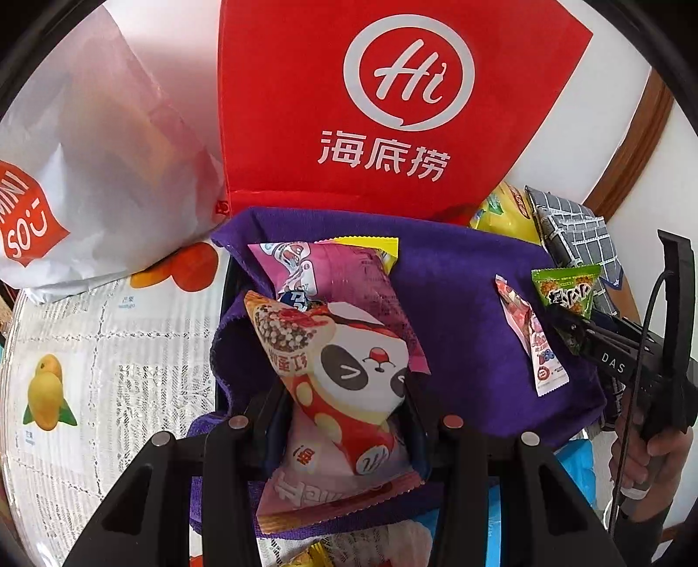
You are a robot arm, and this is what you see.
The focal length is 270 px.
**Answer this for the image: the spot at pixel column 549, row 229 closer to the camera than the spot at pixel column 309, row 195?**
no

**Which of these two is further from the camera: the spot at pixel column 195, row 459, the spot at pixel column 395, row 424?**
spot at pixel column 395, row 424

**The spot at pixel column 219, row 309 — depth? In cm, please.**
17.9

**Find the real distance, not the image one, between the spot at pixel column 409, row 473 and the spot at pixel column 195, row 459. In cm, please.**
7.0

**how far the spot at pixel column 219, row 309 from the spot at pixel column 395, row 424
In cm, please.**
14.9

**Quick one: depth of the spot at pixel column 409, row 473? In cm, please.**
7.6

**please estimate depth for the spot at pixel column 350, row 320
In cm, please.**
9.7

